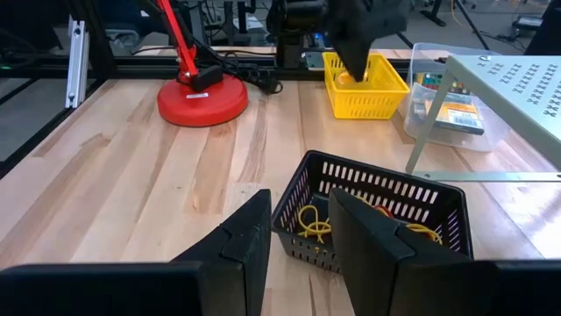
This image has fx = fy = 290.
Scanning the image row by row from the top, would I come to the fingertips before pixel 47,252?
yes
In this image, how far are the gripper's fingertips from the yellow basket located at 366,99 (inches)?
approx. 13.8 in
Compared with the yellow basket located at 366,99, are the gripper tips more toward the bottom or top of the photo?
bottom
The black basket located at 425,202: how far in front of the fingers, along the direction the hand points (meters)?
approx. 0.149 m
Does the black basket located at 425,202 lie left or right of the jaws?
right
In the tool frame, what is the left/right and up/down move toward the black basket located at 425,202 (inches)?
right: 5.2 in, down: 3.4 in
